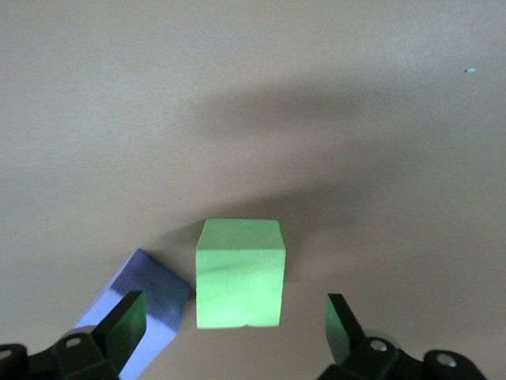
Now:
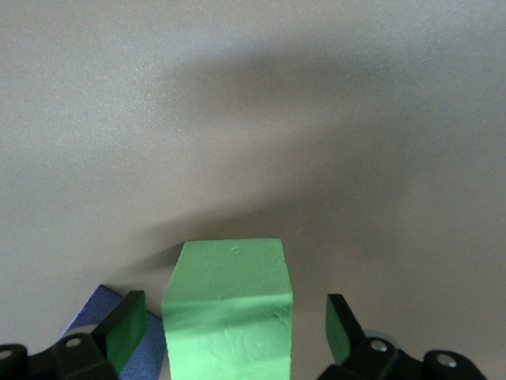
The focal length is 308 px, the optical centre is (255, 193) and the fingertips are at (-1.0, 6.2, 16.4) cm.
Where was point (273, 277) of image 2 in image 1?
[273, 241]
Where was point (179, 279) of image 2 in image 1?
[206, 238]
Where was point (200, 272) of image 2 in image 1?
[220, 235]
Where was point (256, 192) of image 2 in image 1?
[261, 184]
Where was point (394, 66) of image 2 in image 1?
[364, 100]
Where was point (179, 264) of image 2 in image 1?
[205, 230]
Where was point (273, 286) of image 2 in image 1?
[273, 245]
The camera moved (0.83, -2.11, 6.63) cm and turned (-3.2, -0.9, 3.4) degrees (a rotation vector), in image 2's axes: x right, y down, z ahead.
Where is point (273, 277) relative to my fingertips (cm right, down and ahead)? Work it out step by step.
Same point in image 1: (273, 241)
Lens distortion: small
Corrected for the turn = (273, 241) rotated by (3.2, 0.9, -3.4) degrees = (280, 222)
Shift in y = 222 - 277 = -55 px
Pixels from centre = 222 - 193 = 29 px
Depth = (focal length * move down - pixels from centre * move ahead) / shift = (308 * (-2.11) - 29 * 6.63) / (-55) = (-649.88 - 192.27) / (-55) = -842.15 / (-55) = 15.3 cm
Right of the camera = (x - centre x) * depth / focal length = (273 - 255) * 15.3 / 308 = 0.9 cm
Down from the camera = (y - centre y) * depth / focal length = (277 - 193) * 15.3 / 308 = 4.2 cm
From the fingertips = (right, down, depth) - fingertips = (0.9, 4.2, 15.3) - (-1.0, 6.2, 16.4) = (1.9, -2.0, -1.1) cm
Is that point where the fingertips would close? no
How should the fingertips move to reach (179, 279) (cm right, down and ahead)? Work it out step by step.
Same point in image 1: (206, 238)
Lens distortion: small
Corrected for the turn = (206, 238) rotated by (3.2, 0.9, -3.4) degrees = (213, 223)
Shift in y = 223 - 279 = -56 px
Pixels from centre = 223 - 193 = 30 px
Depth = (focal length * move down - pixels from centre * move ahead) / shift = (308 * (-2.11) - 30 * 6.63) / (-56) = (-649.88 - 198.9) / (-56) = -848.78 / (-56) = 15.2 cm
Right of the camera = (x - centre x) * depth / focal length = (179 - 255) * 15.2 / 308 = -3.8 cm
Down from the camera = (y - centre y) * depth / focal length = (279 - 193) * 15.2 / 308 = 4.2 cm
From the fingertips = (right, down, depth) - fingertips = (-3.8, 4.2, 15.2) - (-1.0, 6.2, 16.4) = (-2.8, -2.0, -1.2) cm
Is that point where the fingertips would close? no
